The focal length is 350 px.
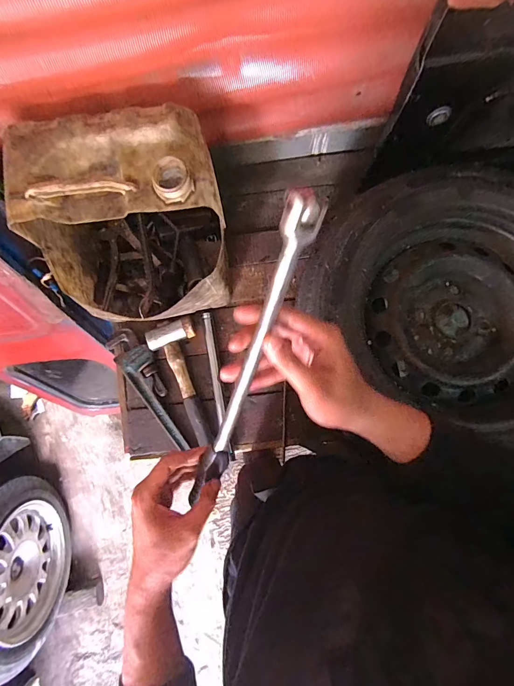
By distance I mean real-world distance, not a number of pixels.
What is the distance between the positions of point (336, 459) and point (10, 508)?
1.154m

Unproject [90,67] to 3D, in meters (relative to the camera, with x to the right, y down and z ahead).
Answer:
(-0.223, -0.368, 0.469)

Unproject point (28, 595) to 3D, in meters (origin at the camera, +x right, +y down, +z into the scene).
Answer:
(-0.738, 0.815, 1.130)

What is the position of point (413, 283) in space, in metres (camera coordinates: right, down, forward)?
(0.267, -0.102, 0.599)

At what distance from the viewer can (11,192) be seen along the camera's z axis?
472 mm

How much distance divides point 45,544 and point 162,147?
1390mm

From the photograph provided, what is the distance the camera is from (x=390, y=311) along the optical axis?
0.604m

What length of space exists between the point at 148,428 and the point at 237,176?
57.9 centimetres

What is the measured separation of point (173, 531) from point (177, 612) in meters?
1.302

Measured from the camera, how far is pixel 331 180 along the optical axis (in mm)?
791

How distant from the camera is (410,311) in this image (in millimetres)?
623

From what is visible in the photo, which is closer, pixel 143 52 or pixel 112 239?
pixel 143 52

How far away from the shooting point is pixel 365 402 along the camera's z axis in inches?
12.01

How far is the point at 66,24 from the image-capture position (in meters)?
0.420

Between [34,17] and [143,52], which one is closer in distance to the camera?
[34,17]

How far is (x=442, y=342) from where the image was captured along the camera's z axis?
24.47 inches

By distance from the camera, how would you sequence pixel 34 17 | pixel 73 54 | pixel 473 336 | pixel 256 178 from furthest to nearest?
pixel 256 178, pixel 473 336, pixel 73 54, pixel 34 17

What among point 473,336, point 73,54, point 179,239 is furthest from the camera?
point 179,239

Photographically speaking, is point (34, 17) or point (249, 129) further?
point (249, 129)

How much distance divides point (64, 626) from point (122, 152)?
1660 mm

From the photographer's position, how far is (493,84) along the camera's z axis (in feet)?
2.176

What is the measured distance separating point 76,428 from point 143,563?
4.189ft

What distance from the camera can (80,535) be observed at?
4.610ft
